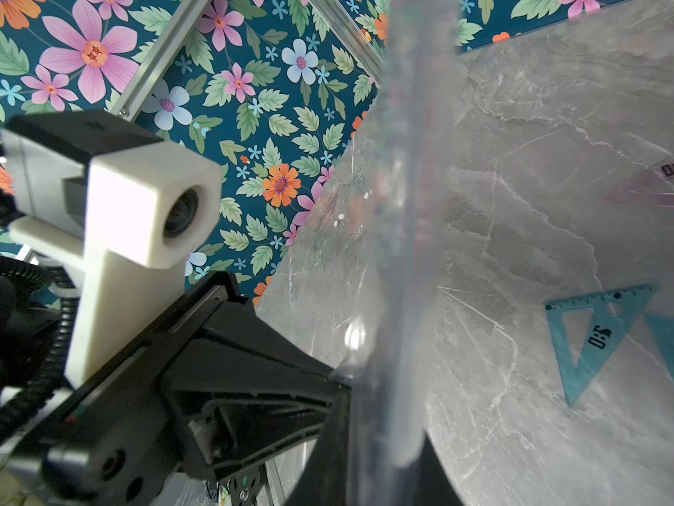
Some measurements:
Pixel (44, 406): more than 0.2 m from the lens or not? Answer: No.
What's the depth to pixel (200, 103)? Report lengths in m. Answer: 0.630 m.
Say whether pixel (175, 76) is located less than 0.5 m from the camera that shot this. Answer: No.
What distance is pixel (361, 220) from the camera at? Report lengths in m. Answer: 0.526 m.
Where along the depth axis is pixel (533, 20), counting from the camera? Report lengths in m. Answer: 0.399 m.
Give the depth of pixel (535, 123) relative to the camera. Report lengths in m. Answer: 0.327 m.
